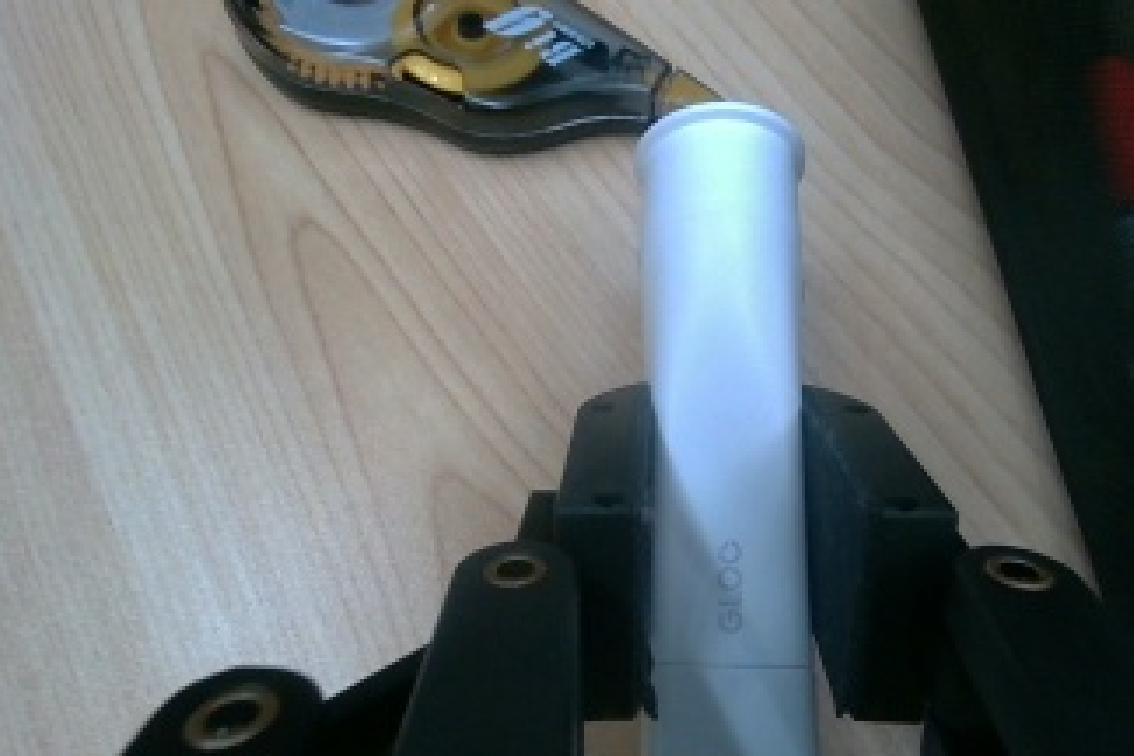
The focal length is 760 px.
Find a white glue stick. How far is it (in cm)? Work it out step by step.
Position in the image: (719, 390)
Edge pixels: (657, 441), (801, 440)
Size in pixels = √((801 - 657)² + (441 - 440)²) = 144 px
Real size ≈ 1.8 cm
Distance = focal length · real size / size in pixels = 760 · 1.8 / 144 = 9.5 cm
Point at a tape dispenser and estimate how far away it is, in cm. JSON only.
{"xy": [470, 54], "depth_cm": 14.3}
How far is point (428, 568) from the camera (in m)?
0.12
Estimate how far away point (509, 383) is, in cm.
12.9
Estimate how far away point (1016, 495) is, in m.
0.13
